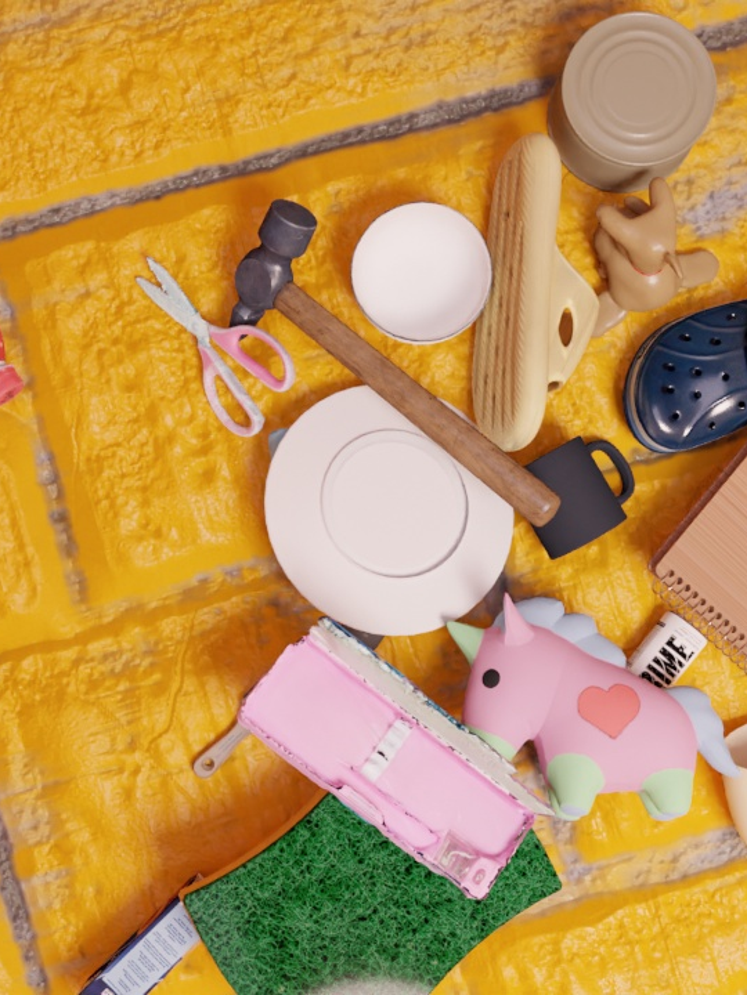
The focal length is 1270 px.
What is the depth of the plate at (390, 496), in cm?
102.3
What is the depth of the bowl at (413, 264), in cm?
103.6
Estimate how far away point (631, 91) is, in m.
1.000
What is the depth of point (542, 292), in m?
0.987
